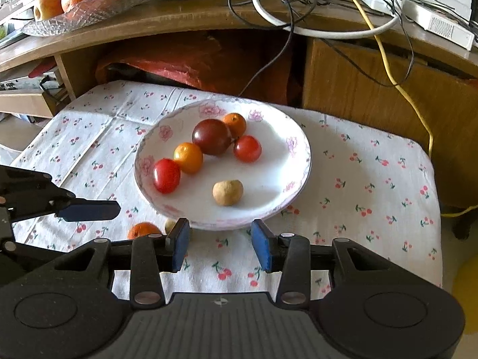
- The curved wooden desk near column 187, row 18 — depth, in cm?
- about 25.3 cm
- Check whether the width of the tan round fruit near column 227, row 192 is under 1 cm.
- no
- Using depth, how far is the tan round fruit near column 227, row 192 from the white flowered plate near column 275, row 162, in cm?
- about 7.3 cm
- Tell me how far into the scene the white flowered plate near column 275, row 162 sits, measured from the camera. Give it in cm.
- about 26.6 cm
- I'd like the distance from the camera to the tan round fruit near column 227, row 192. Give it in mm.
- about 222 mm
